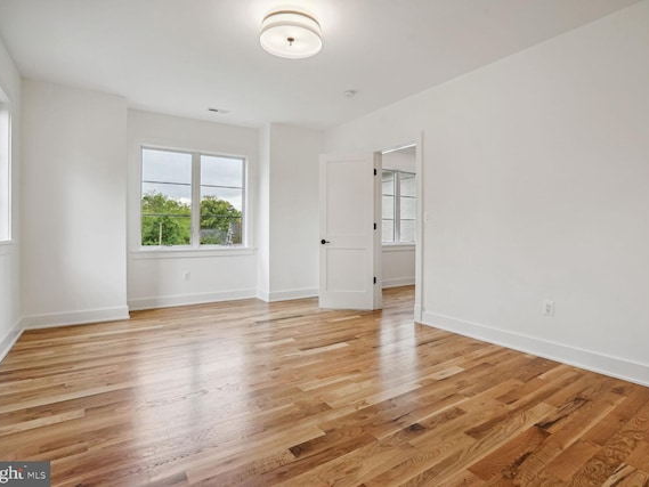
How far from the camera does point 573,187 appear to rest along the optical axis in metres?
2.77

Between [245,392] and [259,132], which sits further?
[259,132]

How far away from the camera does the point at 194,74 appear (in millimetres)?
3674

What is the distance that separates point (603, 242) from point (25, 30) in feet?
15.4

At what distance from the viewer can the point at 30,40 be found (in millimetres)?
3099

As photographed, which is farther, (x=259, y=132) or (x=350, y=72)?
(x=259, y=132)

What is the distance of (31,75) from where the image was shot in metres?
3.81

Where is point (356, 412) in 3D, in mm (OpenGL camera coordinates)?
(184, -964, -2083)

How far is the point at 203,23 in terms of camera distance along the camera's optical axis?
276 cm

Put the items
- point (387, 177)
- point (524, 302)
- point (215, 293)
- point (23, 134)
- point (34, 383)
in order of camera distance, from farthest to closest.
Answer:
point (387, 177)
point (215, 293)
point (23, 134)
point (524, 302)
point (34, 383)

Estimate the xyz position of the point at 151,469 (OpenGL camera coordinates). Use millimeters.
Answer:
(-746, -974, -1603)

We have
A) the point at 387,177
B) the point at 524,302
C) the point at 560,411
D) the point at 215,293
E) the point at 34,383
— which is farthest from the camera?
the point at 387,177

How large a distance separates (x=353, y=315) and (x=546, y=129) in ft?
9.32

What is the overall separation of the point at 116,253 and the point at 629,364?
4.95 m

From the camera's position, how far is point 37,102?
3929mm

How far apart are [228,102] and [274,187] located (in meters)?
1.36

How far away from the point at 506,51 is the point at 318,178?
9.81ft

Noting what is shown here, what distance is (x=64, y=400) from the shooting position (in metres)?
2.27

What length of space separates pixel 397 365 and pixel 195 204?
148 inches

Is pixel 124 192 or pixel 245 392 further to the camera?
pixel 124 192

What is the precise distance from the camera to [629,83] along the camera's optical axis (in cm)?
247

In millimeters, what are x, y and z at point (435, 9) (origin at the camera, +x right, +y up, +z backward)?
(771, 1625, -2517)

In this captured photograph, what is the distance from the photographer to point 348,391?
2.35 metres
